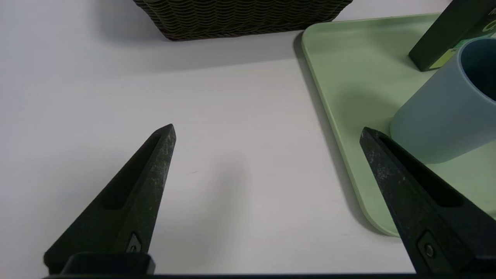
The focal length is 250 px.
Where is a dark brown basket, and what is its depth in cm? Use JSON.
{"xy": [188, 19], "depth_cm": 28.0}
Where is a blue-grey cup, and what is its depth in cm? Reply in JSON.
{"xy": [443, 124], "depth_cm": 19.8}
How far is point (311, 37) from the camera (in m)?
0.327
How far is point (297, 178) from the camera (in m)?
0.244
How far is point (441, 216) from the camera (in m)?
0.072
